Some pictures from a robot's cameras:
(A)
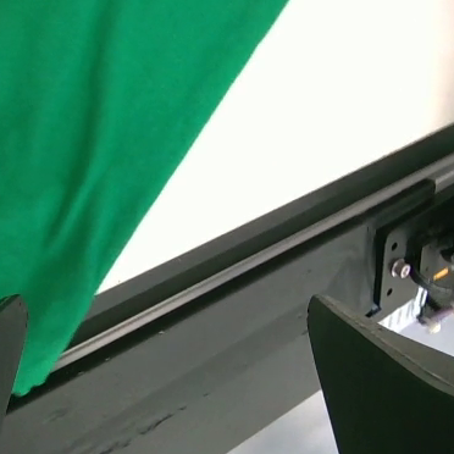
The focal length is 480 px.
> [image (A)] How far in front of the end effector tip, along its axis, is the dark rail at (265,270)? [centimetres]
~9.0 cm
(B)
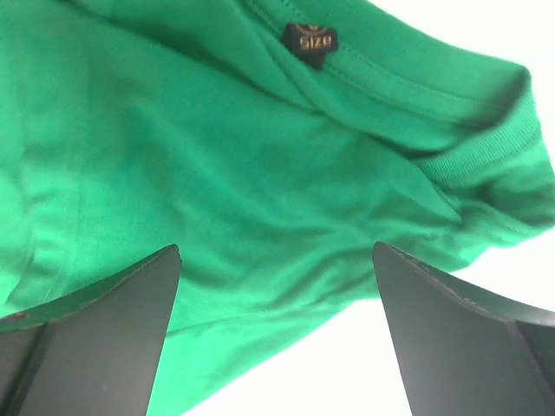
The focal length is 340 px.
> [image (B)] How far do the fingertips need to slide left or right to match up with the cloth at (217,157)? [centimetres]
2.8 cm to the left
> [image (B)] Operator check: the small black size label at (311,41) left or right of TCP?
Right
